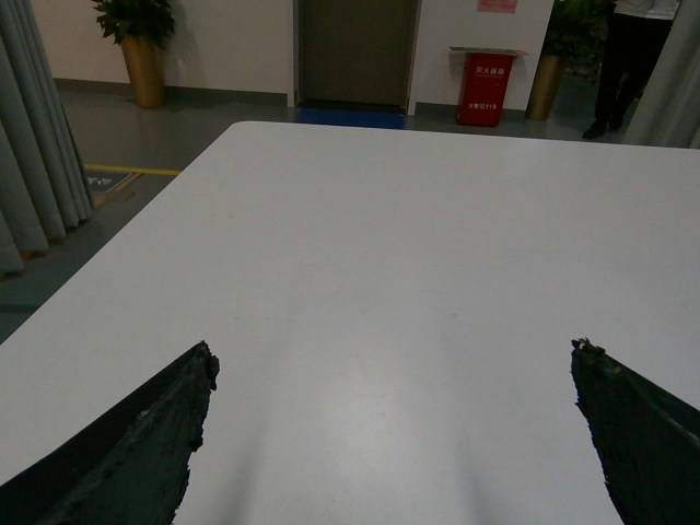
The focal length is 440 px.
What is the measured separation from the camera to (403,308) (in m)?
0.296

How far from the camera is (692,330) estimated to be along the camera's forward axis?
0.291 m

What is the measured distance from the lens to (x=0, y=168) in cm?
146.7

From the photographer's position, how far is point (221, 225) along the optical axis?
1.284ft

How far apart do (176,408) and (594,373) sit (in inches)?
3.35

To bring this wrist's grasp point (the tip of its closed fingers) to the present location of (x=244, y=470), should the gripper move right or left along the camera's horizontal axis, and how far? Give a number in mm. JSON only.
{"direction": "left", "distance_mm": 55}

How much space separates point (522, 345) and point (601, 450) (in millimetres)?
188

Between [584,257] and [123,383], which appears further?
[584,257]

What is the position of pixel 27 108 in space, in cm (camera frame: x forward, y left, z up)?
(151.4, 112.8, 56.2)

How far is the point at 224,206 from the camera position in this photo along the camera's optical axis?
426 millimetres

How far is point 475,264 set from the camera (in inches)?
13.86

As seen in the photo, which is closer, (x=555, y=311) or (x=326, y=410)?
(x=326, y=410)

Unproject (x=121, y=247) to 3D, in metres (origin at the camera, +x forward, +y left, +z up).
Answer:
(0.353, 0.186, 0.017)

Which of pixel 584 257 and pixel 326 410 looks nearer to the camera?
pixel 326 410

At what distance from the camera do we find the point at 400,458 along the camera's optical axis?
0.650 ft

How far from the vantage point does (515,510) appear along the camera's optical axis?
17.9 cm

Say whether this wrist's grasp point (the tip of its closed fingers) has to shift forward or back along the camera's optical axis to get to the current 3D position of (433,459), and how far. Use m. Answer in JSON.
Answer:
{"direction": "forward", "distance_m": 0.097}

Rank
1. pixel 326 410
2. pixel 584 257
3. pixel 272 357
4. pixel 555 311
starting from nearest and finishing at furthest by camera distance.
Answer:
1. pixel 326 410
2. pixel 272 357
3. pixel 555 311
4. pixel 584 257

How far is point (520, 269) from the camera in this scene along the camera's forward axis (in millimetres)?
349

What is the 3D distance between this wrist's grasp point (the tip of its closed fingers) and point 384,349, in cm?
16.2

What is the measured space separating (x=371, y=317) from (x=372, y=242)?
10.6cm

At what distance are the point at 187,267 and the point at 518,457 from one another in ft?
0.840

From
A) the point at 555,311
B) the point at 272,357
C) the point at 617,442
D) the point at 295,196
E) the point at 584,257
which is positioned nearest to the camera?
the point at 617,442

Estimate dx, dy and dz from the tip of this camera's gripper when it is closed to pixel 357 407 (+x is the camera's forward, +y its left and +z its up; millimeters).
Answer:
(121, 5, -49)

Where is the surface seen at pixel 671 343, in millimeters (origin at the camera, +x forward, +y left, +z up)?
(279, -207, -48)

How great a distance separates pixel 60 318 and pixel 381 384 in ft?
0.679

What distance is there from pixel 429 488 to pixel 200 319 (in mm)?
170
